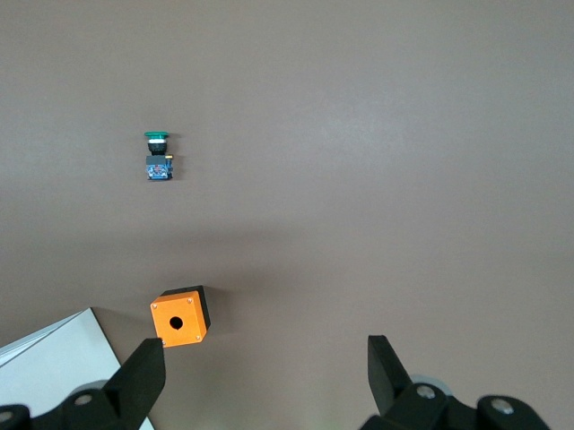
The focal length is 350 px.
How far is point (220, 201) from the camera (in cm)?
60.4
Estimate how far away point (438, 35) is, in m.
0.560
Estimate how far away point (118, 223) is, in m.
0.611
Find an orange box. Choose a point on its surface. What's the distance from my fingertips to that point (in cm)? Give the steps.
Where the fingertips would meet: at (266, 342), depth ≈ 16.4 cm
Orange box: at (180, 313), depth ≈ 56.4 cm
Ahead = object depth − fingertip depth = 56.4 − 16.4 = 40.0 cm
Right of the fingertips ≈ -16.6 cm
Down from the fingertips ≈ 10.0 cm
Straight-line distance = √(ahead² + right² + down²) = √(40.0² + (-16.6)² + 10.0²) = 44.4 cm
